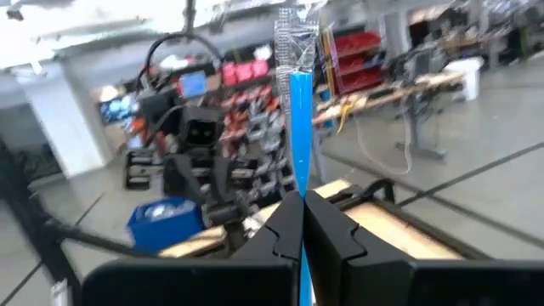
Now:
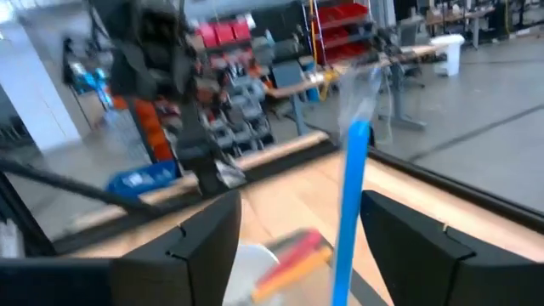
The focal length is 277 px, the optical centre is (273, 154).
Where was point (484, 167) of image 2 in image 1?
[510, 200]
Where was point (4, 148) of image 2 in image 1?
[36, 174]
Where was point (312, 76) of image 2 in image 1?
[329, 108]
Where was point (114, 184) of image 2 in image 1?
[136, 218]
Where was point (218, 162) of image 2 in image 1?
[244, 220]
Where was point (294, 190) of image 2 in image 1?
hidden
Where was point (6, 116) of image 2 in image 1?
[39, 145]
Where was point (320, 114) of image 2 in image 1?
[338, 141]
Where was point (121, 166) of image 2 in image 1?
[142, 193]
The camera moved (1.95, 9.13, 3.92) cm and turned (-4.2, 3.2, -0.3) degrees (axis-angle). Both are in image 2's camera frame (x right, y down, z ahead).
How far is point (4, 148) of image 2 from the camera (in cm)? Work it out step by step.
Same point in image 1: (36, 174)
Lens distortion: small
Corrected for the turn = (36, 174) rotated by (4.2, -3.2, 0.3) degrees = (8, 153)
Parallax in y = 153 - 148 = 5 px, too small to triangulate
Depth by eye ≈ 434.8 cm
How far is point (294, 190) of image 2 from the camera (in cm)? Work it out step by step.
Same point in image 1: hidden, so can't triangulate
Depth by eye ≈ 59.9 cm
